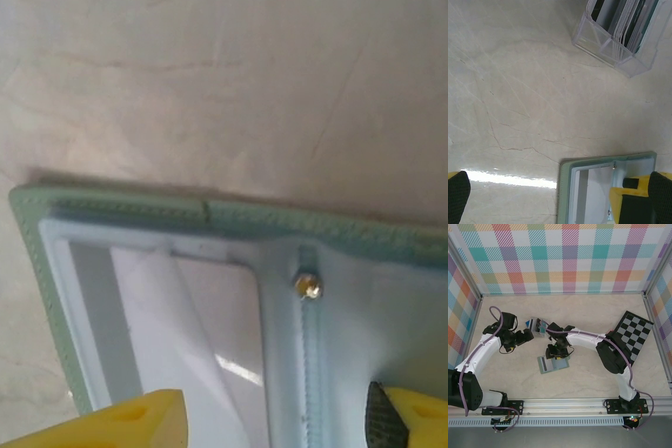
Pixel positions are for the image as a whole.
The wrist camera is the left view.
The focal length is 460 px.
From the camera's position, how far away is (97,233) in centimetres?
10.9

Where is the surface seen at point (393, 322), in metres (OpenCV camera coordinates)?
(0.032, 0.018, 0.083)

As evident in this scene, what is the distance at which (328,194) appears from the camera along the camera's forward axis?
0.087m

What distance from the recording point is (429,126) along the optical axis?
0.073m

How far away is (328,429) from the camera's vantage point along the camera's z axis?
102 mm

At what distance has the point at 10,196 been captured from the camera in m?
0.133

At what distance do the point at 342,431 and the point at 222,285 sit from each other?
43 mm

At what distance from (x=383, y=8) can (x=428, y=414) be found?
0.066 metres

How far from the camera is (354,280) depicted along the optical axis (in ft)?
0.276

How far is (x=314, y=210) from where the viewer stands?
0.295 feet

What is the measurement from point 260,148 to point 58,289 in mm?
70

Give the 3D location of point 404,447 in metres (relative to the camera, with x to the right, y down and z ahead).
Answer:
(0.027, 0.034, 0.066)

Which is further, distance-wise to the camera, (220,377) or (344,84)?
(220,377)

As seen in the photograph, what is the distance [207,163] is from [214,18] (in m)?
0.028

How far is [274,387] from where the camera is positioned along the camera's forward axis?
0.336 feet

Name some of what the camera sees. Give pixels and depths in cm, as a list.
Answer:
- pale card (195, 330): 10.6 cm

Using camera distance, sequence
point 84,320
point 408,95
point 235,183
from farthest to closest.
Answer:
point 84,320 → point 235,183 → point 408,95

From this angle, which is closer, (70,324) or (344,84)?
(344,84)
